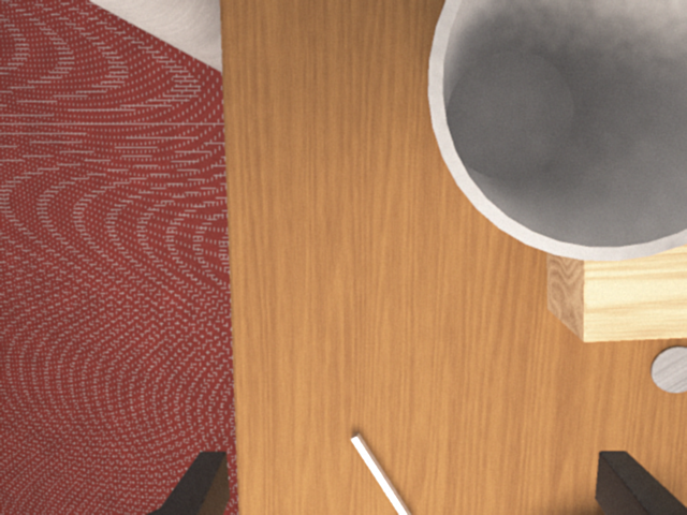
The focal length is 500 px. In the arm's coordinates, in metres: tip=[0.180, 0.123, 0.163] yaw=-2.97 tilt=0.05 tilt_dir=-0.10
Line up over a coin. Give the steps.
Coin: pixel (670, 369)
Spot straight below the gripper: (398, 325)
Gap right in the picture: about 0.115 m
Gap up in the picture: about -0.017 m
Picture right, in the arm's axes = (cos(yaw), sin(yaw)) = (cos(-2.97), sin(-2.97)) = (-0.985, -0.171)
Picture up, in the arm's axes = (-sin(yaw), cos(yaw)) = (0.171, -0.985)
Move = gap right * picture right + gap up * picture up = 0.115 * (-0.985, -0.171) + (-0.017) * (0.171, -0.985) = (-0.116, -0.003) m
Goal = tip + move = (0.180, 0.123) + (-0.116, -0.003) = (0.064, 0.120) m
Distance to move = sqrt((-0.116)^2 + (-0.003)^2) = 0.116 m
Already lined up (within 0.02 m)? 0.116 >= 0.02, so no
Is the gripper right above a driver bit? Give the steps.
Driver bit: pixel (379, 474)
Spot straight below the gripper: (398, 325)
Gap right in the picture: about -0.009 m
Gap up in the picture: about -0.070 m
Picture right, in the arm's axes = (cos(yaw), sin(yaw)) = (cos(-2.97), sin(-2.97)) = (-0.985, -0.171)
Picture up, in the arm's axes = (-sin(yaw), cos(yaw)) = (0.171, -0.985)
Move = gap right * picture right + gap up * picture up = -0.009 * (-0.985, -0.171) + (-0.070) * (0.171, -0.985) = (-0.003, 0.070) m
Goal = tip + move = (0.180, 0.123) + (-0.003, 0.070) = (0.177, 0.193) m
Distance to move = sqrt((-0.003)^2 + 0.070^2) = 0.070 m
Lined up (within 0.02 m)? 0.070 >= 0.02, so no
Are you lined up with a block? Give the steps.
Block: pixel (620, 296)
Spot straight below the gripper: (398, 325)
Gap right in the picture: about 0.073 m
Gap up in the picture: about 0.025 m
Picture right, in the arm's axes = (cos(yaw), sin(yaw)) = (cos(-2.97), sin(-2.97)) = (-0.985, -0.171)
Picture up, in the arm's axes = (-sin(yaw), cos(yaw)) = (0.171, -0.985)
Move = gap right * picture right + gap up * picture up = 0.073 * (-0.985, -0.171) + 0.025 * (0.171, -0.985) = (-0.068, -0.037) m
Goal = tip + move = (0.180, 0.123) + (-0.068, -0.037) = (0.112, 0.086) m
Distance to move = sqrt((-0.068)^2 + (-0.037)^2) = 0.077 m
Lined up (within 0.02 m)? 0.077 >= 0.02, so no
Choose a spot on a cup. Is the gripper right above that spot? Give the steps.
Cup: pixel (567, 120)
Spot straight below the gripper: (398, 325)
Gap right in the picture: about 0.065 m
Gap up in the picture: about 0.086 m
Picture right, in the arm's axes = (cos(yaw), sin(yaw)) = (cos(-2.97), sin(-2.97)) = (-0.985, -0.171)
Picture up, in the arm's axes = (-sin(yaw), cos(yaw)) = (0.171, -0.985)
Move = gap right * picture right + gap up * picture up = 0.065 * (-0.985, -0.171) + 0.086 * (0.171, -0.985) = (-0.049, -0.096) m
Goal = tip + move = (0.180, 0.123) + (-0.049, -0.096) = (0.131, 0.027) m
Distance to move = sqrt((-0.049)^2 + (-0.096)^2) = 0.108 m
Lined up (within 0.02 m)? 0.108 >= 0.02, so no
